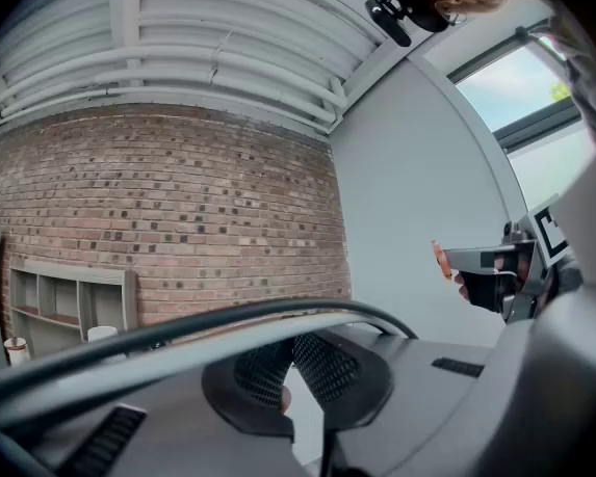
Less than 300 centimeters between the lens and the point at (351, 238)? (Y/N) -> Y
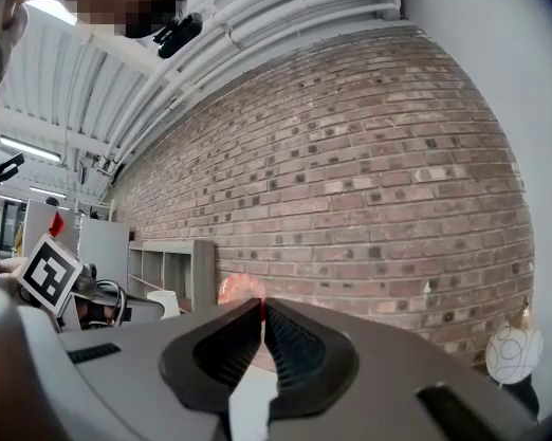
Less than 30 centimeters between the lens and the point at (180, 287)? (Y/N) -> N
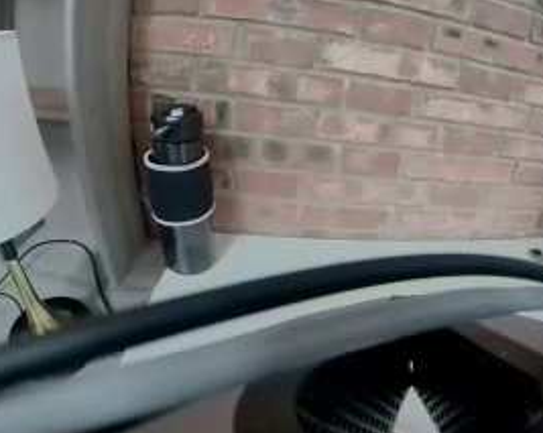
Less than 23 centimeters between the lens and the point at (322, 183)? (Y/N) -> N
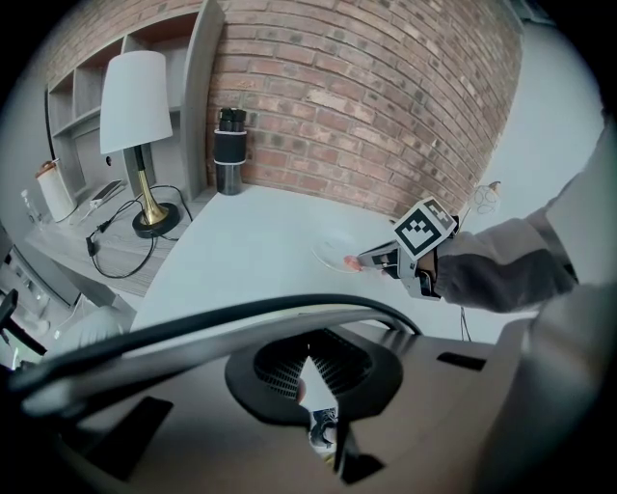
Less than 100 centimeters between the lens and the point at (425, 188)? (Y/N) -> Y
